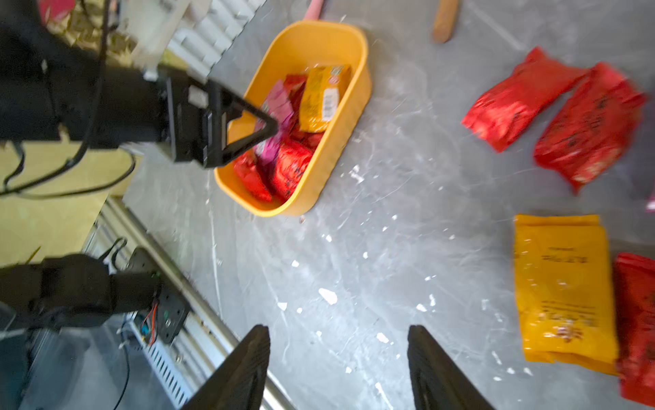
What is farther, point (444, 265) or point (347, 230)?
point (347, 230)

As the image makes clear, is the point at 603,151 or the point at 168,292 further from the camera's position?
the point at 168,292

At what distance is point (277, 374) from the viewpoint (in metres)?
0.298

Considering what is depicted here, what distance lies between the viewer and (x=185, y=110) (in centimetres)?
18.5

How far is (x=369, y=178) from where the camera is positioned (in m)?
0.304

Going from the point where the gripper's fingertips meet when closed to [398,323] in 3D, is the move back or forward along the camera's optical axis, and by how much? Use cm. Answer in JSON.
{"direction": "forward", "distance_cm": 15.9}

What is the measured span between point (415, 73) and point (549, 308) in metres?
0.281

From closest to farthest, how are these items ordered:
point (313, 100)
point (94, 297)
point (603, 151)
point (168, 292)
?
point (603, 151) < point (313, 100) < point (94, 297) < point (168, 292)

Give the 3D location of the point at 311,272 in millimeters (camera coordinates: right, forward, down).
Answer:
(-31, 309, 83)

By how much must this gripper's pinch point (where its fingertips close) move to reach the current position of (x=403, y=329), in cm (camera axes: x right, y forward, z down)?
(7.4, 15.6, 7.5)

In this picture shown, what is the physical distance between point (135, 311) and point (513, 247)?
0.552 metres

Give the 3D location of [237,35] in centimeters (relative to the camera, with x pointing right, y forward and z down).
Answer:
(-20.6, 48.5, -33.8)

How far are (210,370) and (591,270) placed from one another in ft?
1.474

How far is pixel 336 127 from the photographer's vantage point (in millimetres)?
277

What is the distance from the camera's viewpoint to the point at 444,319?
0.780 ft

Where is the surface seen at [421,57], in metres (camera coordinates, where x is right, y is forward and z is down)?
(0.117, 0.310, -0.187)

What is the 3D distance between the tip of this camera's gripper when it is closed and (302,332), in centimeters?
22.9

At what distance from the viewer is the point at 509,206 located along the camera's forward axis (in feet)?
0.774

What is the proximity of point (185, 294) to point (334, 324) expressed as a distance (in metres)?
0.278

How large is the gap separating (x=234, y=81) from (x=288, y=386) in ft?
1.648

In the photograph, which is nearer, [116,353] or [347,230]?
[347,230]

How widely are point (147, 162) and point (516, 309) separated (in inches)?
28.07

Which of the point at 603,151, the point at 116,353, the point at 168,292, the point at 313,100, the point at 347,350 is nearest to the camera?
the point at 603,151

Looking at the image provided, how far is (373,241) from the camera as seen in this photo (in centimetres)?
28.4

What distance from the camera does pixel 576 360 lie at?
175 mm

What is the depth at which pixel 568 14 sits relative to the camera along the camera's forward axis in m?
0.252

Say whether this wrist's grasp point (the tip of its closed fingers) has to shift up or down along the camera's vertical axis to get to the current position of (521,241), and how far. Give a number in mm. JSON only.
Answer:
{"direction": "up", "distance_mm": 22}
